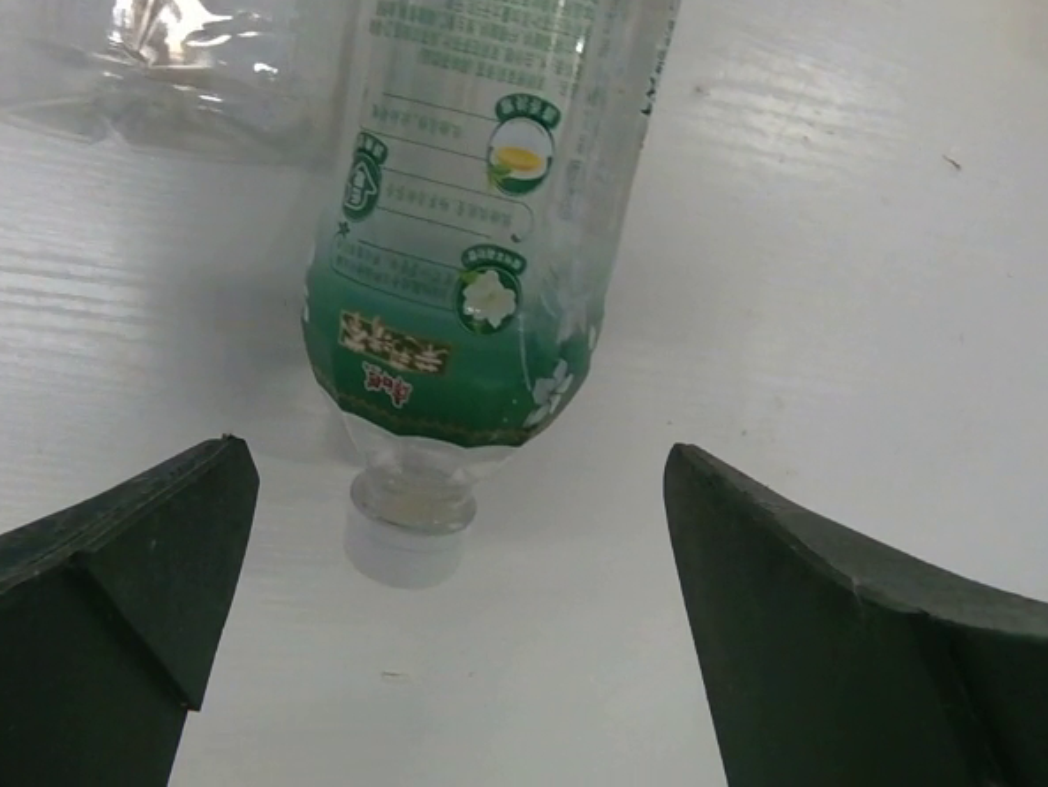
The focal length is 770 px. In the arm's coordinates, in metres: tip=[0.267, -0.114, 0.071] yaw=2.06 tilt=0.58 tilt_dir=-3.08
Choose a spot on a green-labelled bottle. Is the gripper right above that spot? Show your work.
Green-labelled bottle: at (481, 204)
Spot straight below the gripper: (450, 445)
Offset right in the image ≈ 0.006 m
Offset up in the image ≈ 0.048 m
Image right, in the arm's axes = (cos(yaw), sin(yaw)) = (cos(2.06), sin(2.06)) = (-0.470, 0.883)
Image up, in the arm's axes = (-sin(yaw), cos(yaw)) = (-0.883, -0.470)
Move = offset right × image right + offset up × image up = 0.006 × (-0.470, 0.883) + 0.048 × (-0.883, -0.470) = (-0.045, -0.017) m
Target = tip + move = (0.267, -0.114) + (-0.045, -0.017) = (0.222, -0.131) m
Length of the move = √((-0.045)² + (-0.017)²) = 0.048 m
Lined up (within 0.02 m)? 0.048 ≥ 0.02, so no
